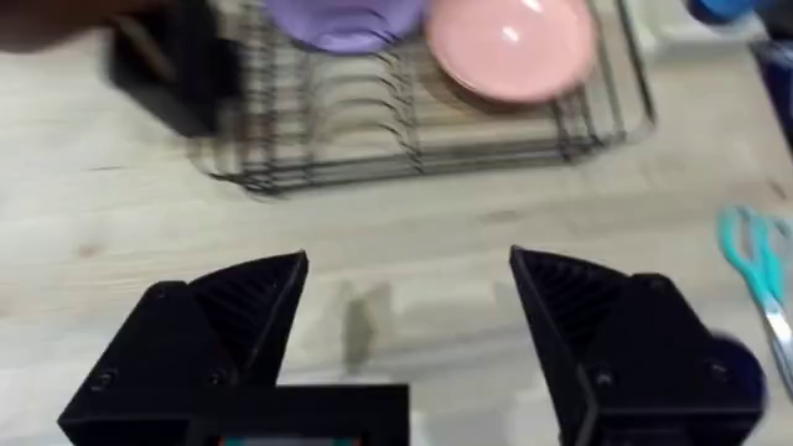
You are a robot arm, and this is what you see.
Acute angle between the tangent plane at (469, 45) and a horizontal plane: 6°
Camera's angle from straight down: 15°
